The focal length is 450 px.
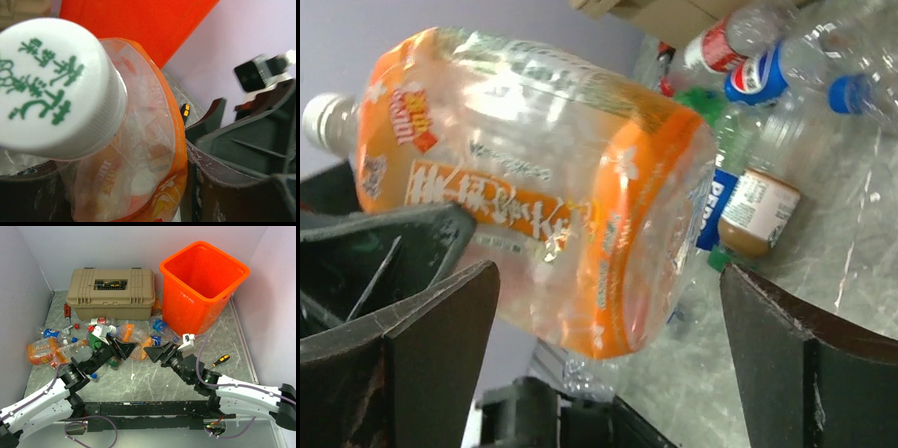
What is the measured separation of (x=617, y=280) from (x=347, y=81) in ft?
2.113

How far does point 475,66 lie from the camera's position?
0.168m

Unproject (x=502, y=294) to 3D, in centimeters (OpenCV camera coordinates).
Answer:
(-4.0, 3.0, 19.1)

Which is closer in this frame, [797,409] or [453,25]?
[797,409]

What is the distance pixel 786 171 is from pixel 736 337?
319 millimetres

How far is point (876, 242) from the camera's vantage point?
0.309 m

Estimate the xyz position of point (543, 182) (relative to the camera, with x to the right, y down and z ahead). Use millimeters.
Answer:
(-20, -15, 164)

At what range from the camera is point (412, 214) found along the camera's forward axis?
0.178m

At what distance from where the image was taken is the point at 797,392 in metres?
0.081

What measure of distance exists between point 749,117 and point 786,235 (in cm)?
12.4

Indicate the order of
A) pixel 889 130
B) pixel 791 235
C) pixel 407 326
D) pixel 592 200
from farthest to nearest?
1. pixel 791 235
2. pixel 889 130
3. pixel 592 200
4. pixel 407 326

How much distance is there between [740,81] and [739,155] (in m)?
0.073

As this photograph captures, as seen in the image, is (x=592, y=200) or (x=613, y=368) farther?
(x=613, y=368)

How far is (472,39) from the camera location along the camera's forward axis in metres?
0.173

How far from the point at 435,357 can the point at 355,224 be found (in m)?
0.106

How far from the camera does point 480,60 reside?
167mm

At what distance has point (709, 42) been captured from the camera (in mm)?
467

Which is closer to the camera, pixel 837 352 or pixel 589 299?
pixel 837 352

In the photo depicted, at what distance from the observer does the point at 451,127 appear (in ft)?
0.575

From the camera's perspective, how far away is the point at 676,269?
17.9 centimetres

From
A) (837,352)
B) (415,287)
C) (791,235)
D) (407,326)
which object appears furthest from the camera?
(791,235)

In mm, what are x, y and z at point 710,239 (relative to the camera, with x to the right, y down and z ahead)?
(107, 15, 419)

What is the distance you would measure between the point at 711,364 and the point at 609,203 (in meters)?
0.319
